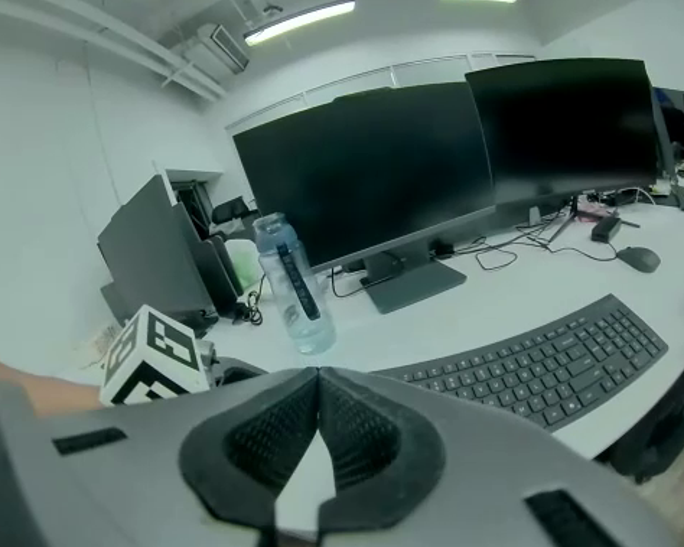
1. From where this photo was taken, how far away is the spot at pixel <427, 334> in centimeters?
About 35.7 centimetres from the camera.
2. Estimate the real-world distance between the spot at pixel <414, 106> and the spot at pixel <357, 233>. Report lengths in centimeters.
Around 29.7 centimetres.
3. Checking: how far is the spot at pixel <397, 277> from my camera right now in centimeters?
54.9 centimetres.
4. please estimate depth for the spot at pixel <196, 136>
Report lengths in centimeters.
It's about 211.6 centimetres away.
5. Find which of the spot at pixel <227, 81> and the spot at pixel <348, 303> lies farther from the camera.
The more distant is the spot at pixel <227, 81>.
6. Please tell me the depth of the spot at pixel <414, 106> as seen from the camera. Report lengths in centimeters.
37.4 centimetres, roughly.
7. Can you estimate how far the spot at pixel <227, 81> is from the spot at pixel <348, 303> in centimeters?
About 346.8 centimetres, straight-line.
